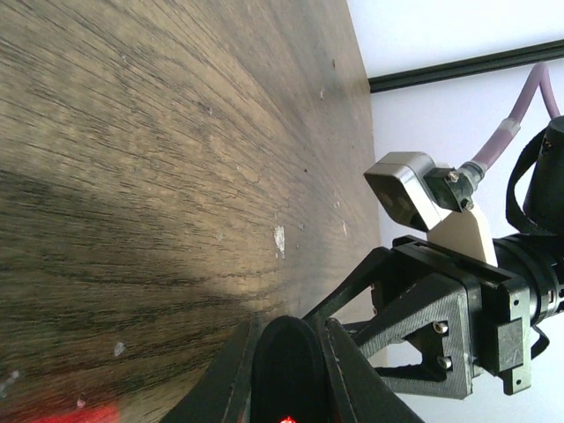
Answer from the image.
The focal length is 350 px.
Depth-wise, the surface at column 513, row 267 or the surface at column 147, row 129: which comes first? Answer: the surface at column 147, row 129
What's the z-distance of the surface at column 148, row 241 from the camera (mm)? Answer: 101mm
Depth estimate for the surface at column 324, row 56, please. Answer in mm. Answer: 369mm
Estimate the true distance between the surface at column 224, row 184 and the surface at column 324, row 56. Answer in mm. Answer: 282mm
